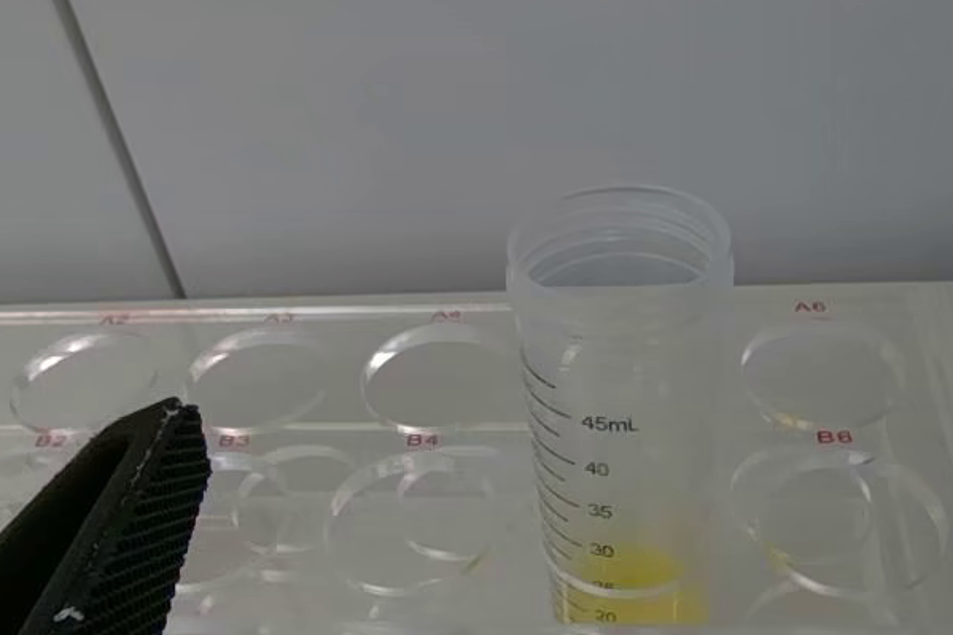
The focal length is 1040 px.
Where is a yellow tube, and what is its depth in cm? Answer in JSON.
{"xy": [622, 454], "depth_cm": 14.4}
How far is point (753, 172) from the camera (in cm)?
31.6
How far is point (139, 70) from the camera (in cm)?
30.4
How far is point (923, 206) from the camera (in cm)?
32.1
